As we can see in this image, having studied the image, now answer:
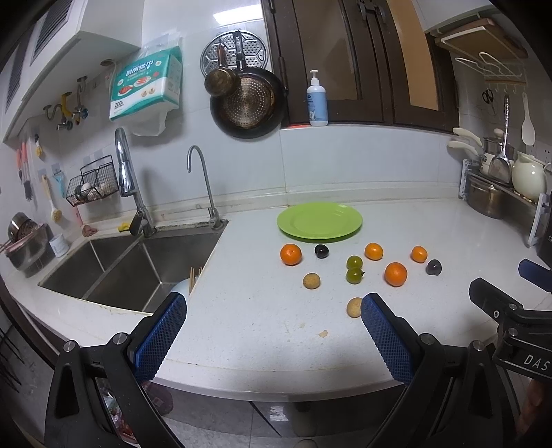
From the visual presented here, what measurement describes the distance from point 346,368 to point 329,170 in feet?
1.851

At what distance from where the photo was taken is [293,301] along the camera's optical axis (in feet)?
1.042

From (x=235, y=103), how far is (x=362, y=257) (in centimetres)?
51.3

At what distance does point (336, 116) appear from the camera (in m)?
0.601

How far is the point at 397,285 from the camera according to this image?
29.8 cm

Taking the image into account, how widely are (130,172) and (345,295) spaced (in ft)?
1.944

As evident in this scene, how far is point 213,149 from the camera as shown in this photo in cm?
61.4

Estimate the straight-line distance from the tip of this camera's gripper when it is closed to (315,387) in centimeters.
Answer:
15.6

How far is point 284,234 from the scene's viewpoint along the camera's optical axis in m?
0.515

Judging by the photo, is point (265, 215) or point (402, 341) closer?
point (402, 341)

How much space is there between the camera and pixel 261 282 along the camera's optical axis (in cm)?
36.8

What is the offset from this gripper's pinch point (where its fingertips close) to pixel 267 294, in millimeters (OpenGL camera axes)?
(-9, -65, -207)

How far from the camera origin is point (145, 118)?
1.613 feet

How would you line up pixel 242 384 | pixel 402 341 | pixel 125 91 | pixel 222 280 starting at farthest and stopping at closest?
pixel 125 91 → pixel 222 280 → pixel 242 384 → pixel 402 341

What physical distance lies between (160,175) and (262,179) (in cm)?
36.6

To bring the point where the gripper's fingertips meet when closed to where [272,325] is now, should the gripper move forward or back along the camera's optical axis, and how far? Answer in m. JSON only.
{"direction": "forward", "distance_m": 0.150}

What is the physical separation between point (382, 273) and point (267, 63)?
2.064 ft

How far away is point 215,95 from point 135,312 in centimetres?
55.0

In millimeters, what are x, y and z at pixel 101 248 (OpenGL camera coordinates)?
(-783, -67, -730)

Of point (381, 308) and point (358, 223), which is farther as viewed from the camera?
point (358, 223)

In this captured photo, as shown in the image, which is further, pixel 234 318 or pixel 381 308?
pixel 234 318

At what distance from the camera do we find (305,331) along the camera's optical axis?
0.264 meters

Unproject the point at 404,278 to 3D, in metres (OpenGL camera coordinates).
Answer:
(0.211, -0.072, -0.291)

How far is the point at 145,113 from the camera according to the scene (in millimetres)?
465

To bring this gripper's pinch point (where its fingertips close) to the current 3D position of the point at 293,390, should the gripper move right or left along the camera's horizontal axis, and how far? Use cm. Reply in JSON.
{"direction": "right", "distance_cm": 2.2}

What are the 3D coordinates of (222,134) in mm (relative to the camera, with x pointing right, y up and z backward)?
(-159, 309, -590)

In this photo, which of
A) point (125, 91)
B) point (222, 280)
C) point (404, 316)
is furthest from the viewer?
point (125, 91)
